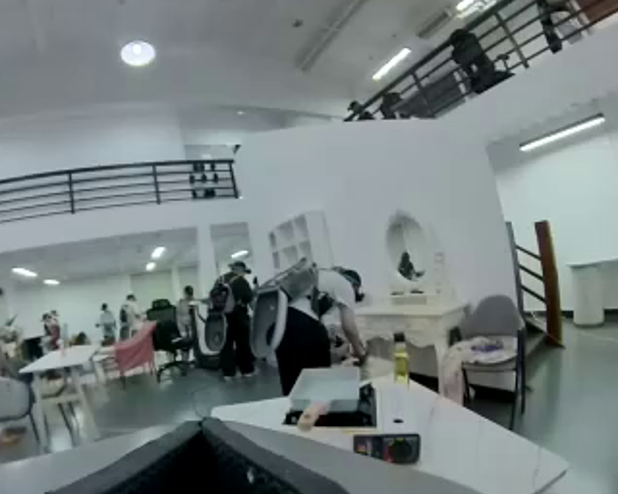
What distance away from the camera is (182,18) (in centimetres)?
408.6

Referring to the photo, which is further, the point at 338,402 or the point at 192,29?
the point at 192,29

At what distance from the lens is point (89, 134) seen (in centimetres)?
421.6

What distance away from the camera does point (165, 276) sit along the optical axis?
5908 mm

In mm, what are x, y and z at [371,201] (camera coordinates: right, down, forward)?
(615, -439, 3004)

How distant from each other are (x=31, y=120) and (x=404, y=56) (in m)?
8.052

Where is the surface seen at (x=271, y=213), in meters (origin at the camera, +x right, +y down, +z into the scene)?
(-0.541, -0.508, 4.398)

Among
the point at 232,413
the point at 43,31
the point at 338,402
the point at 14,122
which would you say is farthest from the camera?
the point at 14,122

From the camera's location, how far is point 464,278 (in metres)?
2.313

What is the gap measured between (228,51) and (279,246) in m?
4.210

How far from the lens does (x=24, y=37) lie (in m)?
2.658

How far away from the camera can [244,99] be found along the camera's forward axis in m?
5.980

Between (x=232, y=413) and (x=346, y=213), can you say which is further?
(x=346, y=213)

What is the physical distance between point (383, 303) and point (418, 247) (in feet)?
2.013

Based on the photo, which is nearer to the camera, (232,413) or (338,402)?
(338,402)

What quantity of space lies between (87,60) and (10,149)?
2.177 meters

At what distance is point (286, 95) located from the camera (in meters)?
6.612

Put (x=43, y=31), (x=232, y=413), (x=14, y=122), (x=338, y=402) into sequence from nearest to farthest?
1. (x=338, y=402)
2. (x=232, y=413)
3. (x=43, y=31)
4. (x=14, y=122)

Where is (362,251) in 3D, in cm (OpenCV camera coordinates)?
(54.1, 4.6, 313.0)

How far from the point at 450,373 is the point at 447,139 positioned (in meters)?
1.707

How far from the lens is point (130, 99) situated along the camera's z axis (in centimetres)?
480.3

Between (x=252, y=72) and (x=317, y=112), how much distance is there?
1.773 meters

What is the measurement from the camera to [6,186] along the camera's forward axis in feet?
10.393
